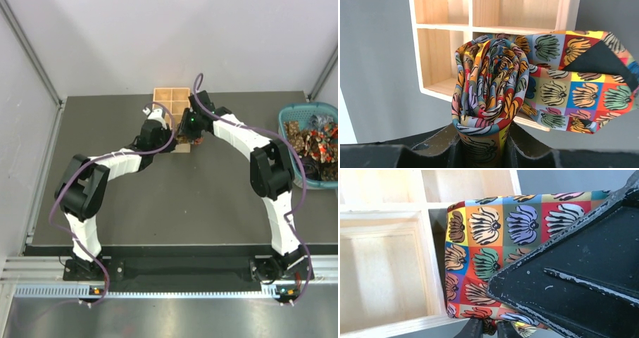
If you want to line up with the wooden tray near <367, 331>, is it a left or a right move?
Left

